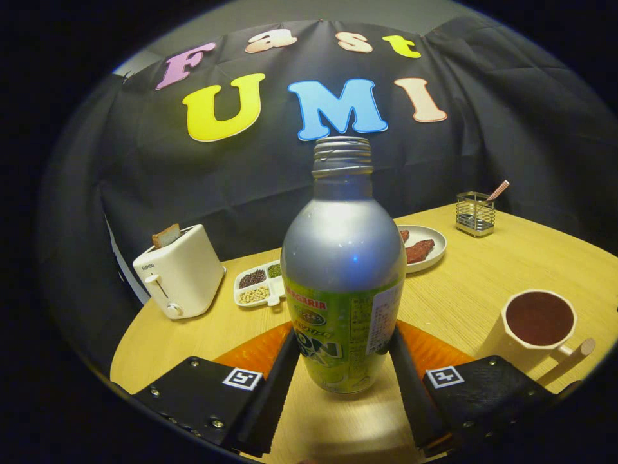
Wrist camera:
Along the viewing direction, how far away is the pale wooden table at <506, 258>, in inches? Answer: 10.4 inches
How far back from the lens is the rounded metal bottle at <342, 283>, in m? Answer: 0.078 metres
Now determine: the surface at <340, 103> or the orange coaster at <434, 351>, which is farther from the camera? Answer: the surface at <340, 103>
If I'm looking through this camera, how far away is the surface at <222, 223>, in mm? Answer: 642 millimetres
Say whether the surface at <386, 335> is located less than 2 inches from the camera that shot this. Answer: no
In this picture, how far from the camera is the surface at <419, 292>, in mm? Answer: 278 millimetres
